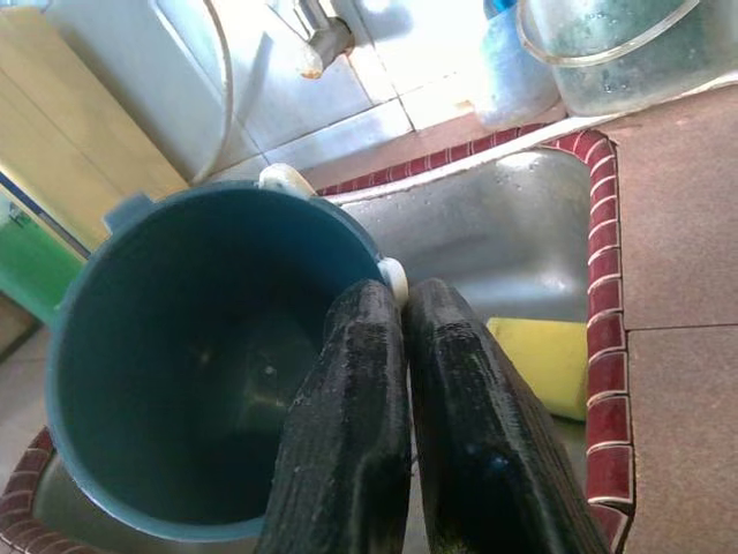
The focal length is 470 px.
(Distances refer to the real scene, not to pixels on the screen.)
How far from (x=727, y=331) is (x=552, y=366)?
0.188 meters

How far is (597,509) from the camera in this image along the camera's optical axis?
0.467ft

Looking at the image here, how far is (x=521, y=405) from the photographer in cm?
6.1

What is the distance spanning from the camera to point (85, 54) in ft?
1.740

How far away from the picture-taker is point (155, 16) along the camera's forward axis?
18.52 inches

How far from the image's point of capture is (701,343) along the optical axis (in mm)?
162

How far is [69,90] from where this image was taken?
1.595 ft

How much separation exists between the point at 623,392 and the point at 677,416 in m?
0.019

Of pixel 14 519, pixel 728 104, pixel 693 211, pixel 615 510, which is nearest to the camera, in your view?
pixel 615 510

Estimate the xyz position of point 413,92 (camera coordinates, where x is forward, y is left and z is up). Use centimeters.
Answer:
(43.3, -4.1, 16.4)

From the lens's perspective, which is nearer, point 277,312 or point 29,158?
point 277,312

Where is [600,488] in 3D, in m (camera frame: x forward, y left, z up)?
(0.146, -0.073, -0.070)

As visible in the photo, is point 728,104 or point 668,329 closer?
point 668,329

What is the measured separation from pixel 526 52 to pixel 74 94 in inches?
17.95

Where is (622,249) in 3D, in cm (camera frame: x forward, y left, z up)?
(21.4, -11.7, 0.9)

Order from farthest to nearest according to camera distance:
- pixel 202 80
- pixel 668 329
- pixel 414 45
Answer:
pixel 202 80, pixel 414 45, pixel 668 329

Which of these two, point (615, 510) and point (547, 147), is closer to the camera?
point (615, 510)

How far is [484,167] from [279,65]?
24.1 cm

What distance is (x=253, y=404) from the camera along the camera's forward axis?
0.510ft

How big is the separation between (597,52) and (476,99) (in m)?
0.109

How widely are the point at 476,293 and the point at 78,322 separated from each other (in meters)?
0.377

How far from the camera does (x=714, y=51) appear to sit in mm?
249

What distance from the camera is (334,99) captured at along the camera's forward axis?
46.7 centimetres
